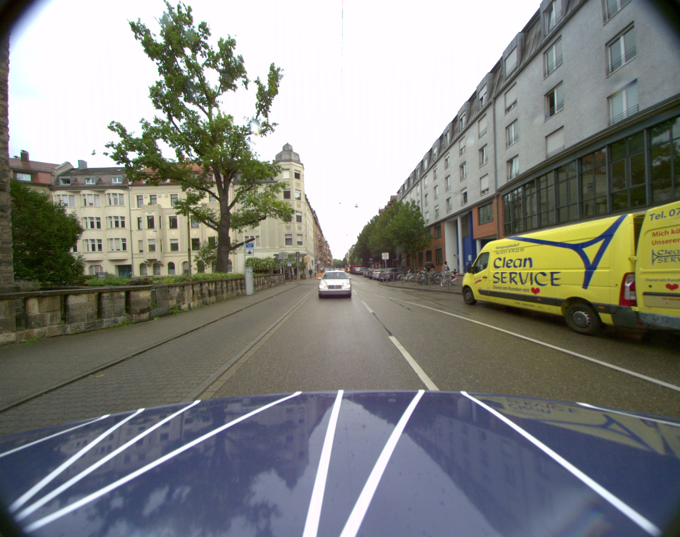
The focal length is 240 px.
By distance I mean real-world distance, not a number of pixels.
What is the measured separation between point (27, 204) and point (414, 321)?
54.6 ft

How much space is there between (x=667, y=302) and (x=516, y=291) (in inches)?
124

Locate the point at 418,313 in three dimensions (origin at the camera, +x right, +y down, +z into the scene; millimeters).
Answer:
(2770, 1520, 8578)

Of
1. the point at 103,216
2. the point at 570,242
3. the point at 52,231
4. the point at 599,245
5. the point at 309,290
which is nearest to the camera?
the point at 599,245

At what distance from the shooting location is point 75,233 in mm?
11266

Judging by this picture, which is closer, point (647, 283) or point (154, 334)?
point (647, 283)

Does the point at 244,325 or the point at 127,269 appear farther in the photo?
the point at 127,269

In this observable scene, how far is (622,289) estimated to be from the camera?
4.36m

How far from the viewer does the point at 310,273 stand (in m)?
43.5

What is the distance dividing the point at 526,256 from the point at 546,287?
1.10 m

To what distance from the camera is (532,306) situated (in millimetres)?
6289

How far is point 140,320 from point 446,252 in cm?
3160

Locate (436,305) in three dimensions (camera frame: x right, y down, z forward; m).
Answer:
(4.12, 1.47, 10.35)

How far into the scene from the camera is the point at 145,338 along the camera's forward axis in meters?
6.01

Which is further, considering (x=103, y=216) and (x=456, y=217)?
(x=103, y=216)

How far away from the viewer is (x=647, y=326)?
402 centimetres

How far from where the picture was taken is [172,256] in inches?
1497

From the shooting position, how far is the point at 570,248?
538 centimetres

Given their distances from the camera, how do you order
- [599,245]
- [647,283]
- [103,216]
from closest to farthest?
[647,283] → [599,245] → [103,216]

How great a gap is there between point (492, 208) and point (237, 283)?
22498 millimetres

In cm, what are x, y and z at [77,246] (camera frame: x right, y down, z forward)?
(-1300, -122, 1176)

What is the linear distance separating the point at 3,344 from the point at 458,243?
111 ft

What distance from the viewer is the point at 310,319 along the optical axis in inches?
311
